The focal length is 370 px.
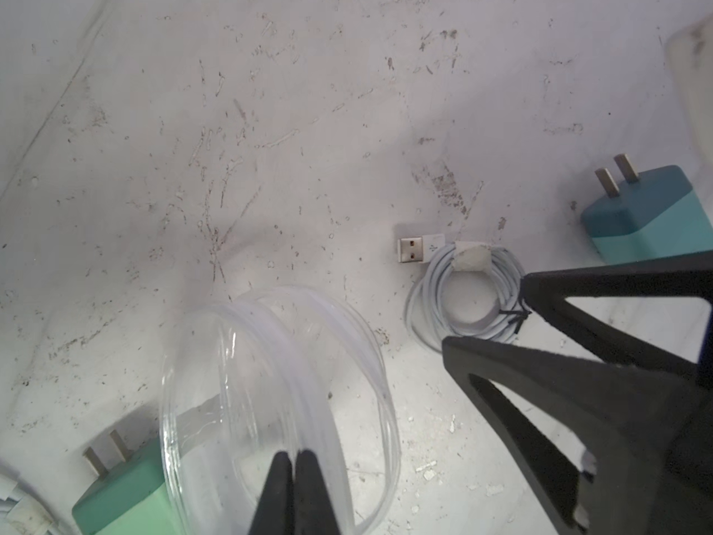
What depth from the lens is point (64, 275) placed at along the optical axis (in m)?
0.169

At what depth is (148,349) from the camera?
0.582ft

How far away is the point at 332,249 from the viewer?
0.198 m

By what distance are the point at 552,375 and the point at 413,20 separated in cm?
18.2

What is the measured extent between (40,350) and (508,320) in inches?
9.48

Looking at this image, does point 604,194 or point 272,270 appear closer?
point 272,270

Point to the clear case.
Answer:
(265,370)

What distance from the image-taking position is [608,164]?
0.233 metres

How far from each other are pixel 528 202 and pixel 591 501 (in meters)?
0.148

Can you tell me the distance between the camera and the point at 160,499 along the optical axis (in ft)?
0.507

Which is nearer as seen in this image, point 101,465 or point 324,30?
point 101,465

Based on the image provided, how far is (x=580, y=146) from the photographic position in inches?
9.03

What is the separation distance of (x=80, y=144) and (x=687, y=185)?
0.988 feet

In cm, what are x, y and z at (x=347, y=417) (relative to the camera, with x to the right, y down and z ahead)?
(-0.6, 7.3, 19.9)

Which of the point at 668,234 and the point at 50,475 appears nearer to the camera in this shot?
the point at 50,475

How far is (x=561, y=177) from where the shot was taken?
0.744 feet

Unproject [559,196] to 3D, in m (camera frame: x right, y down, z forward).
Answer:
(0.109, -0.037, 0.226)

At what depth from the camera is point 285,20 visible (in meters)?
0.194
